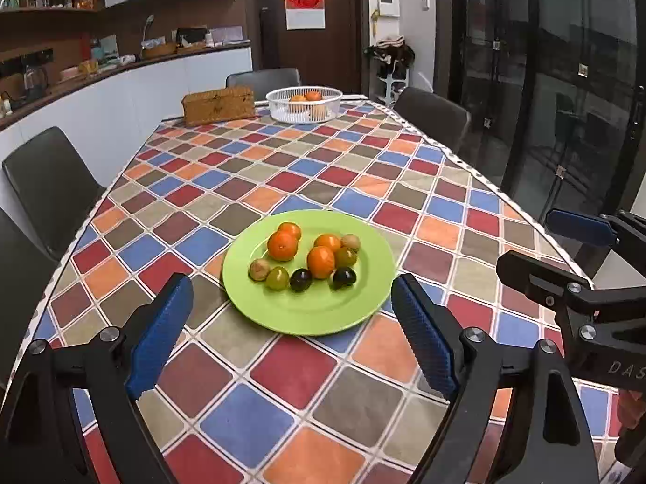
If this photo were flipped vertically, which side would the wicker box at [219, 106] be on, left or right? left
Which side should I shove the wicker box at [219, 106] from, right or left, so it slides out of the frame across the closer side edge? right
